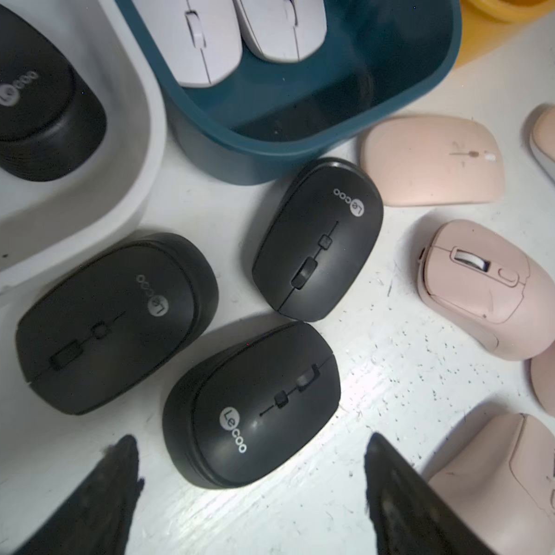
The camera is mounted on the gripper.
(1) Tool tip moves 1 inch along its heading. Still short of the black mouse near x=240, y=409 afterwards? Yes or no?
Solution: yes
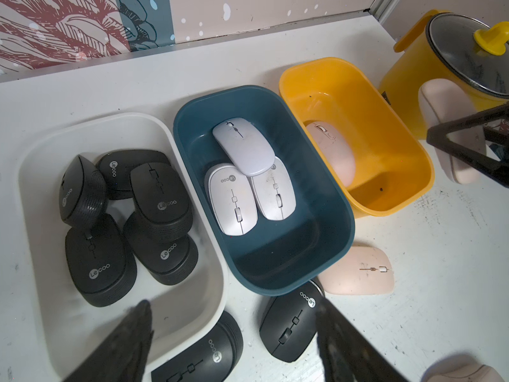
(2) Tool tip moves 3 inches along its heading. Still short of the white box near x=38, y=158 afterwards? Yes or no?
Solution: yes
